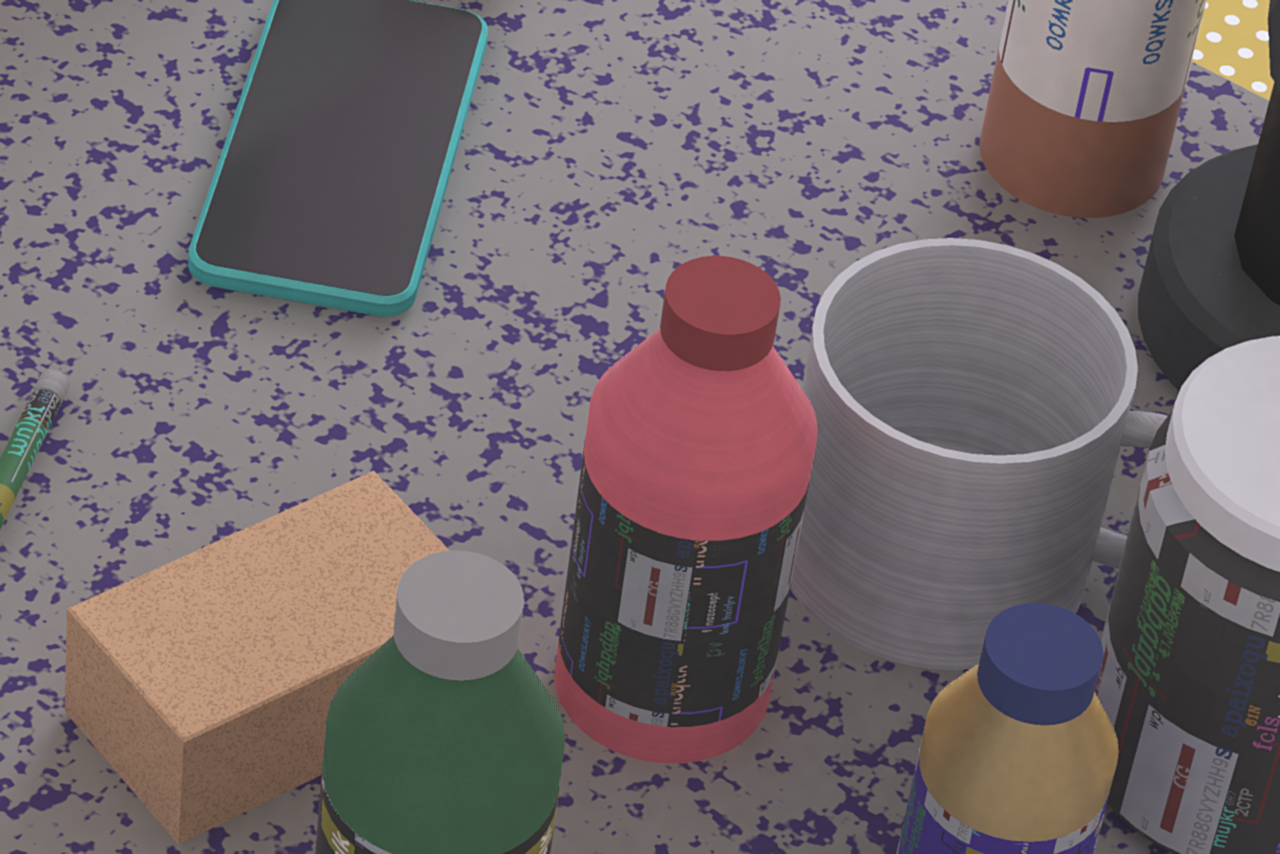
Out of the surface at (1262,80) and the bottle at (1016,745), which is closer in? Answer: The bottle at (1016,745).
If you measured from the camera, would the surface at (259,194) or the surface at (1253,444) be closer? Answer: The surface at (1253,444).
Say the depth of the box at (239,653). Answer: 1.2 m.
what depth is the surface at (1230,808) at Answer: 1.2 m.
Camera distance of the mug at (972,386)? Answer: 1.3 m.
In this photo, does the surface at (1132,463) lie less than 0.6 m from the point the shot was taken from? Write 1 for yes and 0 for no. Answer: 0
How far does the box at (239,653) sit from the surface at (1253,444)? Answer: 0.3 m.
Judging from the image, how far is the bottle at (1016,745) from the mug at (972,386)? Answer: 0.2 m.
